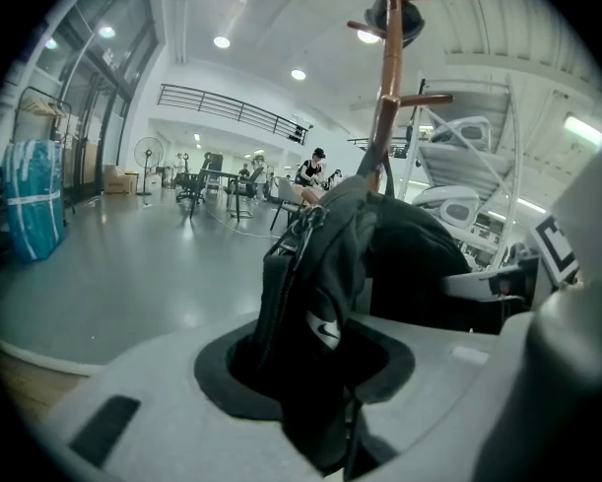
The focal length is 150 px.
distance from camera to pixel (169, 229)? 5.3 feet.
Give me the direct distance from pixel (239, 282) to pixel (289, 285). 3.7 feet.
Pixel (169, 221): more than 5 feet from the lens or not? Yes.
Say the depth of pixel (202, 269). 3.7 feet.
Depth to pixel (262, 218), please. 9.3 feet.
depth check: pixel (239, 282) beyond pixel (289, 285)? Yes.
From where this photo was taken, how far away is pixel (221, 156)? 11.1 feet.
Let me check the distance from pixel (202, 269) to pixel (262, 218). 6.1 feet.
